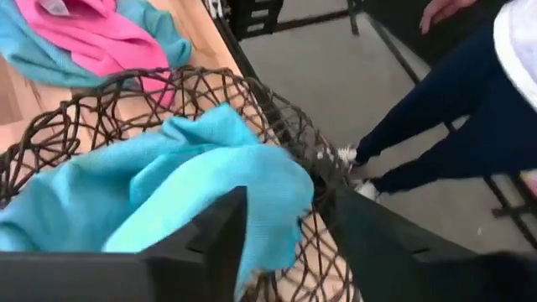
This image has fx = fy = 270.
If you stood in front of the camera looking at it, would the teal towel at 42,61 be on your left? no
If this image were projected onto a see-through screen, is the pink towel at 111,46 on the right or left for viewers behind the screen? right
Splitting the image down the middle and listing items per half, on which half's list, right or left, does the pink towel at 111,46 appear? left
